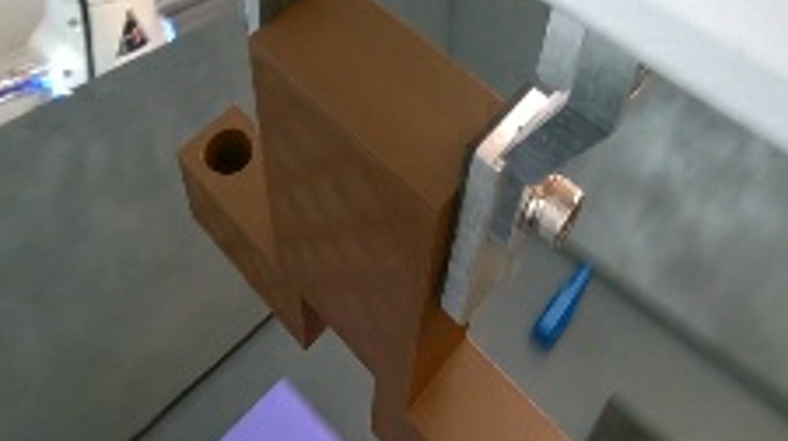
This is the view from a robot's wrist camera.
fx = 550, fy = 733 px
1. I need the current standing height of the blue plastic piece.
approx. 20 mm
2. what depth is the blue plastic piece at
approx. 543 mm
